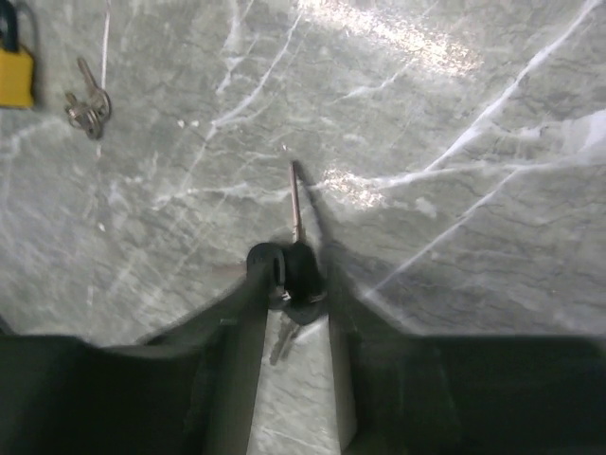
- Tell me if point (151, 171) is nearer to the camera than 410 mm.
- yes
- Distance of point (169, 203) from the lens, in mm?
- 217 mm
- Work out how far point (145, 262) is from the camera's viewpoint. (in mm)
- 246 mm
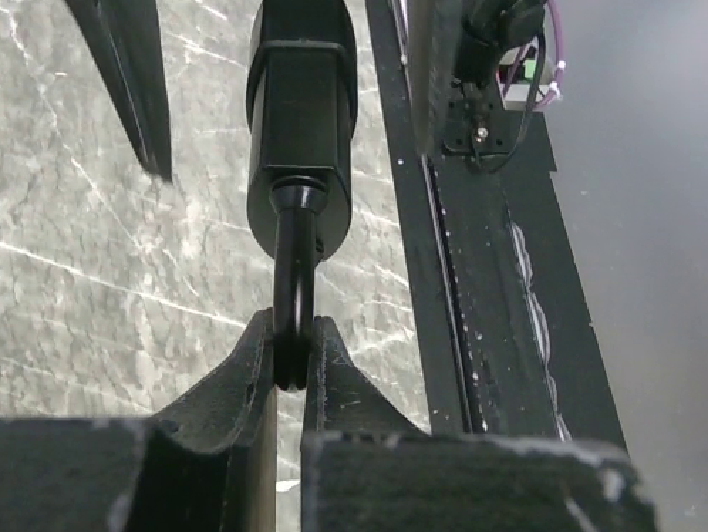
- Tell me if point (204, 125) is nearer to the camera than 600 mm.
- yes
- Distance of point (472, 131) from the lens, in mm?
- 513 mm
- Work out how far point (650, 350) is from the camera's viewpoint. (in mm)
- 486 mm
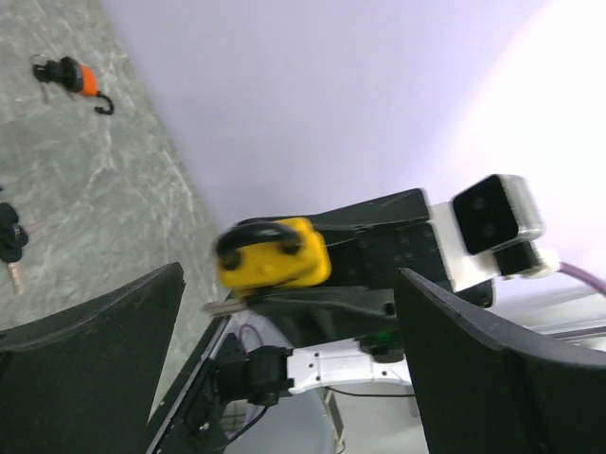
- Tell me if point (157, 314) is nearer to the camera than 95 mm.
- no
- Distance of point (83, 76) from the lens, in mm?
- 527 mm
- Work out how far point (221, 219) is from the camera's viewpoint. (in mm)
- 835 mm
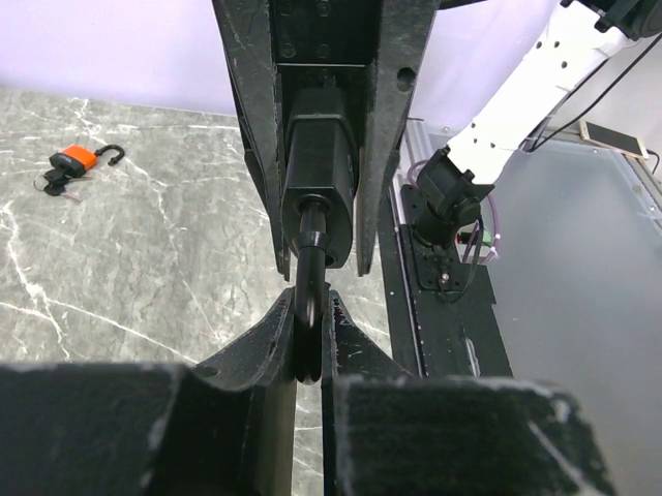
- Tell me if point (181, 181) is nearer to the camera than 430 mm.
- no
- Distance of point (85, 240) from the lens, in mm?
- 519 mm
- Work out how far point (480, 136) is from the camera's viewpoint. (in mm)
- 469 mm
